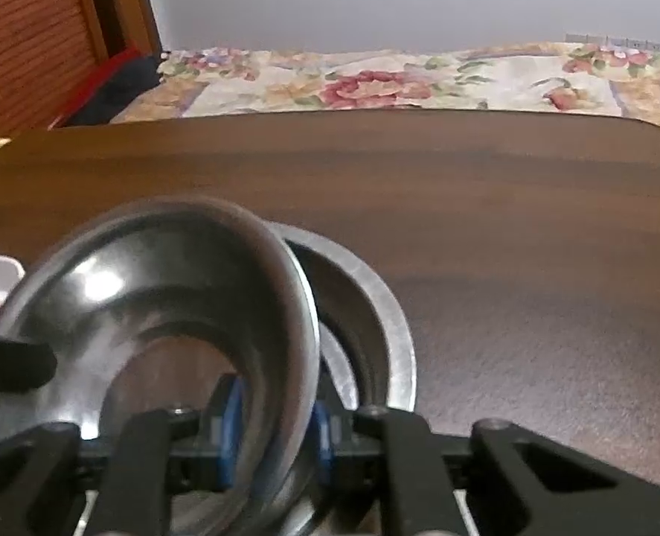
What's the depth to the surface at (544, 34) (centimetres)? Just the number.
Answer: 190.2
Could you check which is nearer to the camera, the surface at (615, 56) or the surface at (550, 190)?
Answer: surface at (550, 190)
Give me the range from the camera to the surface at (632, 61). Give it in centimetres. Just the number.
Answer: 115.1
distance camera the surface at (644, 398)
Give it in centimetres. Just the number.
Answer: 19.6
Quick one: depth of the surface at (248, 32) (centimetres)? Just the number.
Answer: 223.6
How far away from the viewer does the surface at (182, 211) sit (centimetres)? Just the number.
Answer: 18.2
